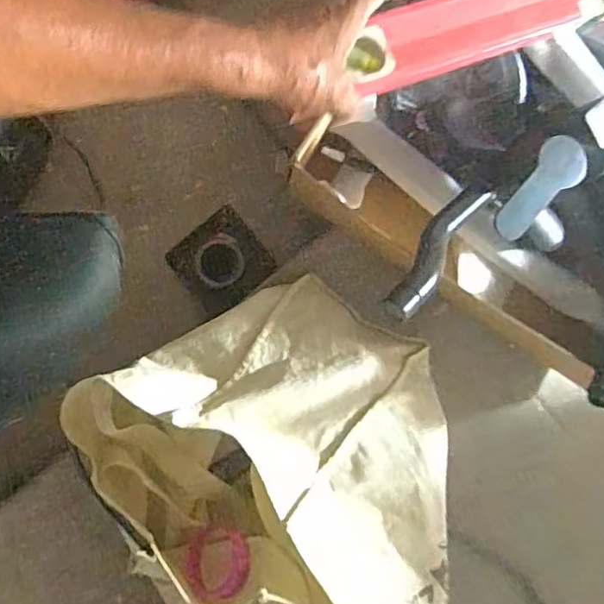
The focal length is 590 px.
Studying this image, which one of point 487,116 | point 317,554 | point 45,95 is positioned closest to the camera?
point 45,95

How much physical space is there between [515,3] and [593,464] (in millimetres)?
456

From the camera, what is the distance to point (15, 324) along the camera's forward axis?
466 millimetres

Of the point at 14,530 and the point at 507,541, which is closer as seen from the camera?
the point at 14,530

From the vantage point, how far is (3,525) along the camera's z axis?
1.885 feet

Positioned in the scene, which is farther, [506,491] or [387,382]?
[506,491]

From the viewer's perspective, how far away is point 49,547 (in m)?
0.581

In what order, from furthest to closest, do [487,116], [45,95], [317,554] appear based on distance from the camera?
[487,116] → [317,554] → [45,95]

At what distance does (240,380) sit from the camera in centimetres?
57.6

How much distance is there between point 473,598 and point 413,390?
212mm

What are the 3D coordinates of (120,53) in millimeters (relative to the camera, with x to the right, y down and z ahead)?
(-110, -150, 326)

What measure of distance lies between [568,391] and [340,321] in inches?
9.69

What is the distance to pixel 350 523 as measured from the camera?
21.46 inches

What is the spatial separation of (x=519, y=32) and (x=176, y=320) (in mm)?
457

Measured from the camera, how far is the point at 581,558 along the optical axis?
2.201 feet

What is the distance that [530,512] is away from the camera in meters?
0.668

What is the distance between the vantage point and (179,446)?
57.9 cm

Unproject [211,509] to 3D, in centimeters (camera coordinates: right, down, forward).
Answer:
(-8.8, 18.6, 57.1)

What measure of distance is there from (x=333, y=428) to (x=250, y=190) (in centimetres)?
30.1

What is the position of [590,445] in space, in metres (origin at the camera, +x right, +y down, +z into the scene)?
(0.282, 0.136, 0.673)

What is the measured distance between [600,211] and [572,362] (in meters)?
0.152

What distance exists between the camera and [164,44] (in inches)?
13.21

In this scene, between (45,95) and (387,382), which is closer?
(45,95)
